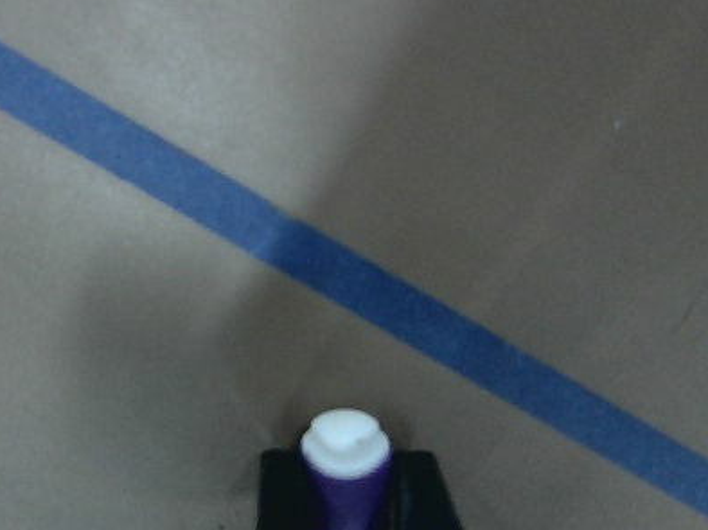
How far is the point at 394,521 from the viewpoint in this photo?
0.514 feet

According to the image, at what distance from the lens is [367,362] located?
154mm

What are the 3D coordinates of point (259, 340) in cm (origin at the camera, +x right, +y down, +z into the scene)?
(-1.7, 1.4, 15.1)

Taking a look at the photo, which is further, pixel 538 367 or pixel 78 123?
pixel 538 367

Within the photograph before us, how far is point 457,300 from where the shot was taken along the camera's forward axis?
5.94 inches

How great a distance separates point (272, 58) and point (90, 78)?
30 millimetres

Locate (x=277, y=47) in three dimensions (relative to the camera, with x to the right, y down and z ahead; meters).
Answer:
(-0.012, -0.035, 0.133)

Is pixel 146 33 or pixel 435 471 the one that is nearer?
pixel 146 33

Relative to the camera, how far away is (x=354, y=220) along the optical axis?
144 mm

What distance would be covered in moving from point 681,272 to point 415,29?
6.4 centimetres

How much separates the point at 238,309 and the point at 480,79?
0.189ft

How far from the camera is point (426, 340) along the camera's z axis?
0.15m

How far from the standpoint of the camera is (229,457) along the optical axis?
159 mm

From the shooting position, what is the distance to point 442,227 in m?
0.15

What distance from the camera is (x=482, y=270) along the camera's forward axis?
0.15 metres

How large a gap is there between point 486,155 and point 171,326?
0.06 metres

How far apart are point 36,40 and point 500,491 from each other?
118 millimetres

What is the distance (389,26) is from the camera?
13.3 centimetres

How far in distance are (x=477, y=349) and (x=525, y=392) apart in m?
0.01

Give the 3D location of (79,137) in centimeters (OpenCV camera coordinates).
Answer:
(-4.6, -2.1, 13.6)
